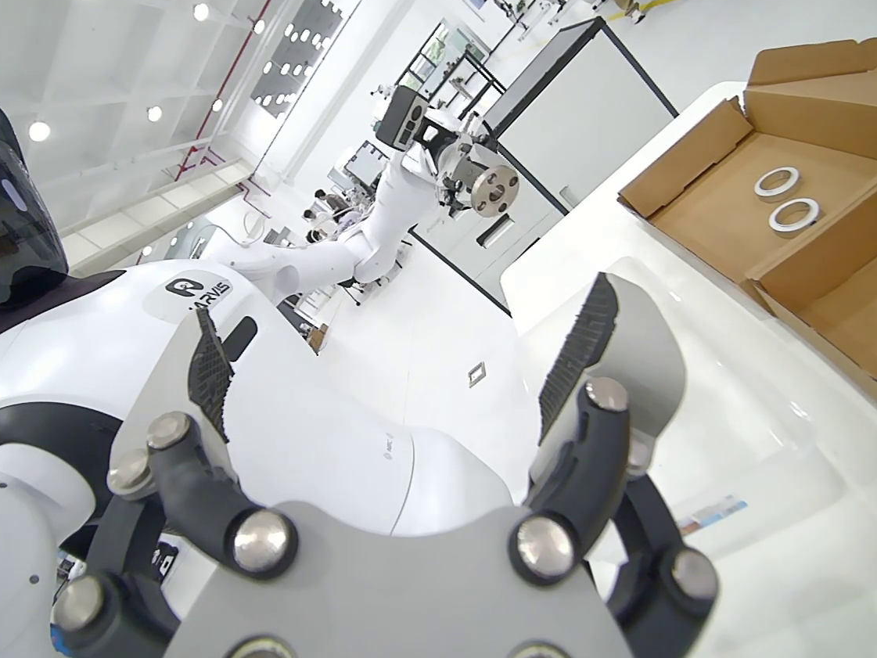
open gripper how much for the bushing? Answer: Maybe 5.6 centimetres.
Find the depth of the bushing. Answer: 38.9 centimetres, roughly.
